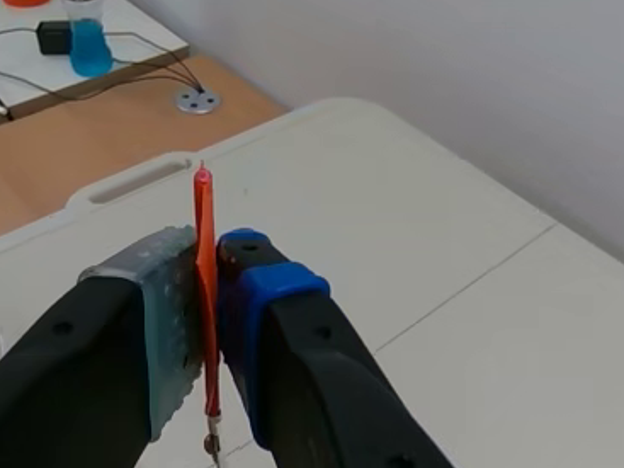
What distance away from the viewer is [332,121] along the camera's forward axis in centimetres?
69.5

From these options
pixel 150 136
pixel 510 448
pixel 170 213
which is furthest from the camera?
pixel 150 136

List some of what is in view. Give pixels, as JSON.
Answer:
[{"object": "orange handle", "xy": [206, 261]}]

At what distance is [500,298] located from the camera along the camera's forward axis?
0.55 metres

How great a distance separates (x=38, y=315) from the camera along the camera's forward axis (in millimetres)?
489

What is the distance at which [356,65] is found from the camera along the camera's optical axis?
90.2cm

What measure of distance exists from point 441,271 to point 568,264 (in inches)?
4.47

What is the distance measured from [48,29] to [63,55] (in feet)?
0.15

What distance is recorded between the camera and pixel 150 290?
103 mm

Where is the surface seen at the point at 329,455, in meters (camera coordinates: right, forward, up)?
(0.002, 0.072, -0.024)

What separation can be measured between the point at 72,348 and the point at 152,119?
0.99 m

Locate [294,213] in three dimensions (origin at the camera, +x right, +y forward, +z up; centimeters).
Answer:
(-1.6, 59.5, 1.8)

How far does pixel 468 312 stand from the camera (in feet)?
1.75

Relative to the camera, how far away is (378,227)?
0.59 m

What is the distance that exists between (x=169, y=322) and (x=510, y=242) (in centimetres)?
52.2

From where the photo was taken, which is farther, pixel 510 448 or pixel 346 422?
pixel 510 448

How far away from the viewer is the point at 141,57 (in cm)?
113.7

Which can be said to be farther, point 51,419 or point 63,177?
point 63,177
